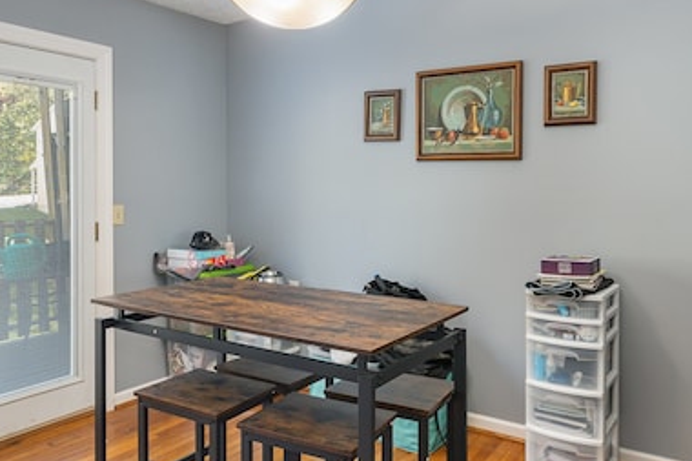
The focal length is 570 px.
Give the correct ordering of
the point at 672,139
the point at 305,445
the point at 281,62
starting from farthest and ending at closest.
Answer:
the point at 281,62 → the point at 672,139 → the point at 305,445

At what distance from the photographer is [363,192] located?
349 centimetres

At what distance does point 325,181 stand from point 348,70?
710 mm

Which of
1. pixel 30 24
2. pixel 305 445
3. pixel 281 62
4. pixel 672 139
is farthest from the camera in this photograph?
pixel 281 62

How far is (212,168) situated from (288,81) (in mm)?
843

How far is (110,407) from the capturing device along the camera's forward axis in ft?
11.6

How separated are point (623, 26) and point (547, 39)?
1.18 ft

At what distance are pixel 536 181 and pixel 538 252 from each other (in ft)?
1.19

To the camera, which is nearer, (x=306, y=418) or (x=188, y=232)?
(x=306, y=418)

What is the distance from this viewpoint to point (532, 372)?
2574mm

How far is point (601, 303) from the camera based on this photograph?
7.79ft

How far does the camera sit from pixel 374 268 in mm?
3471

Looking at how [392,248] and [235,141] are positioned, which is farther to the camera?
[235,141]

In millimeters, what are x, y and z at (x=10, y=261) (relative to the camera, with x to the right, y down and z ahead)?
(-1758, 154, 3136)

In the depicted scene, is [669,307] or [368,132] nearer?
[669,307]

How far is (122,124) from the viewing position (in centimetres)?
355

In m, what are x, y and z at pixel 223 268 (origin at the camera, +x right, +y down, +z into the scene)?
(-0.77, 0.23, 3.69)

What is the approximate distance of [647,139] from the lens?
8.32 feet

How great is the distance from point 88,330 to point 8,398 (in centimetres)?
50

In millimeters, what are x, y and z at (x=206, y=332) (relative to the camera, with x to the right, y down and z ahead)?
(-761, 555, 3253)

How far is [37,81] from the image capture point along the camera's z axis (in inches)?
125

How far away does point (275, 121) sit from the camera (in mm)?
3884

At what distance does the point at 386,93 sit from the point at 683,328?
6.40 feet
